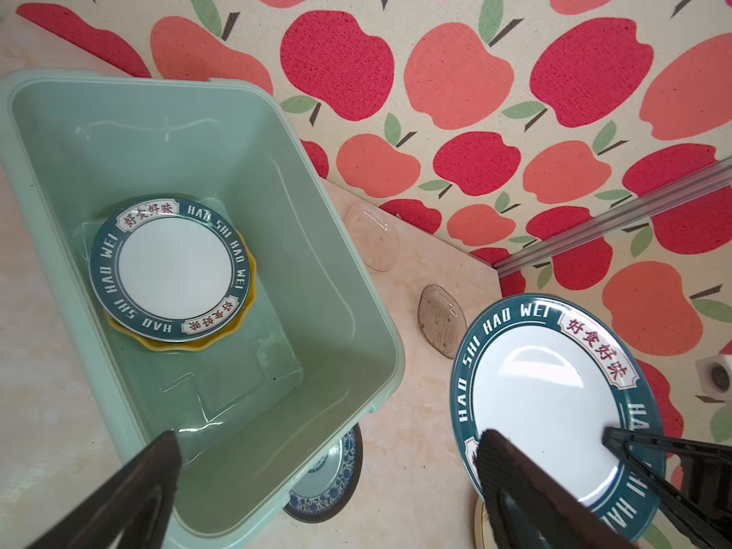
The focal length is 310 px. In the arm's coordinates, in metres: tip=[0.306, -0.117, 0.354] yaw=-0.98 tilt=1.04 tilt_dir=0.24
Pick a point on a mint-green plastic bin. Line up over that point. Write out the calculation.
Mint-green plastic bin: at (40, 199)
Going straight down, the gripper lands at: (176, 443)
Offset right in the image ≈ -0.138 m
Offset up in the image ≈ 0.139 m
Image right, in the arm's axes = (cos(yaw), sin(yaw)) = (cos(-0.98), sin(-0.98)) = (0.557, -0.830)
Image up, in the arm's axes = (-sin(yaw), cos(yaw)) = (0.830, 0.557)
Move = offset right × image right + offset up × image up = -0.138 × (0.557, -0.830) + 0.139 × (0.830, 0.557) = (0.039, 0.192) m
New position = tip + move = (0.306, -0.117) + (0.039, 0.192) = (0.345, 0.075) m
Length of the move = √(0.039² + 0.192²) = 0.196 m
Lined up to begin with (within 0.02 m)? 0.196 ≥ 0.02, so no
